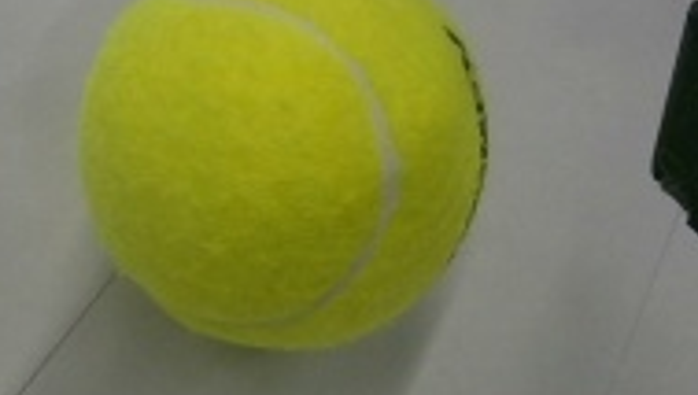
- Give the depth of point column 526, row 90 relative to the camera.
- Approx. 0.191 meters.
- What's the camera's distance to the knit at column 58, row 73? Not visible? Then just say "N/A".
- N/A
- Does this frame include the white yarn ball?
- No.
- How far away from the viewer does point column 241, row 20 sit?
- Approx. 0.104 meters.
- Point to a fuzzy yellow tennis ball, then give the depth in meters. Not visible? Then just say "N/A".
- column 282, row 142, 0.102 meters
